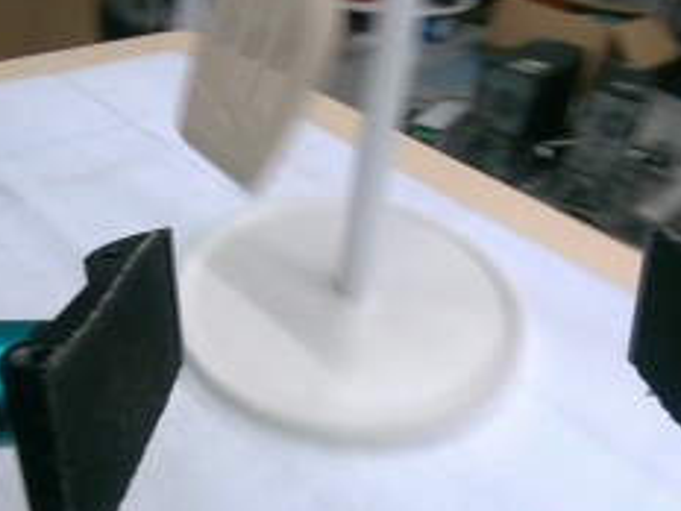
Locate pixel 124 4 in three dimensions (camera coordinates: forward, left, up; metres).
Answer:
(2.264, 0.775, 0.902)

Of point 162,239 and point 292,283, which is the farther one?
point 292,283

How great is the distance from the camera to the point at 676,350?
9.0cm

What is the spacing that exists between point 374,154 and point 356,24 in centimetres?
281.8

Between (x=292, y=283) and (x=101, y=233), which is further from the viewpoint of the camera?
(x=101, y=233)

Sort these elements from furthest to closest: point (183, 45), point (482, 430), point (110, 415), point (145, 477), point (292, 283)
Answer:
point (183, 45) → point (292, 283) → point (482, 430) → point (145, 477) → point (110, 415)

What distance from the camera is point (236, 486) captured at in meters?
0.282

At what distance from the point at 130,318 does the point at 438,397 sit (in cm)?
25.7

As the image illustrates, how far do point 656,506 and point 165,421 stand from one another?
0.767 ft

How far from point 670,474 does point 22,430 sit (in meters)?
0.328

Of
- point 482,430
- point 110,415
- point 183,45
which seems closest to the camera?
point 110,415

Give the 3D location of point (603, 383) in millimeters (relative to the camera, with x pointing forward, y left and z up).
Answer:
(358, -147, -71)

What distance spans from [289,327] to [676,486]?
8.19 inches

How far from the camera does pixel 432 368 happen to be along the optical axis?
1.106 feet

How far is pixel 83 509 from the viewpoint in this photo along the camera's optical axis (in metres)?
0.071

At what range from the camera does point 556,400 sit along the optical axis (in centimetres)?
34.5

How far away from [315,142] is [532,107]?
4.280 feet

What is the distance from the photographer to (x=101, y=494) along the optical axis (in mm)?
75

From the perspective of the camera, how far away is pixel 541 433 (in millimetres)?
326

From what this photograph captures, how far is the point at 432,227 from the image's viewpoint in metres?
0.446

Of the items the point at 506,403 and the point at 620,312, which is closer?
the point at 506,403

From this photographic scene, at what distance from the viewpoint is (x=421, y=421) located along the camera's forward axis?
30.8 cm

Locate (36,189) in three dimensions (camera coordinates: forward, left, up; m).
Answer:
(0.449, 0.215, 0.047)
